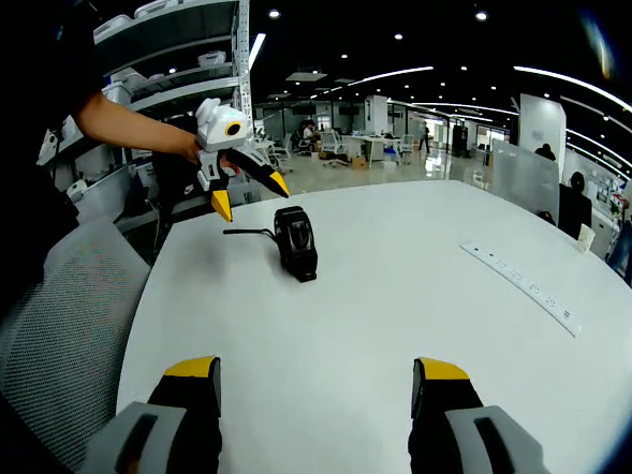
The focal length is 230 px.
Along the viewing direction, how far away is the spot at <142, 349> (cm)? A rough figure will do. 18
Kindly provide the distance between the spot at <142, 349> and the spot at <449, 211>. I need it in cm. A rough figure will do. 68
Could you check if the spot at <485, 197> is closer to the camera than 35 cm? No
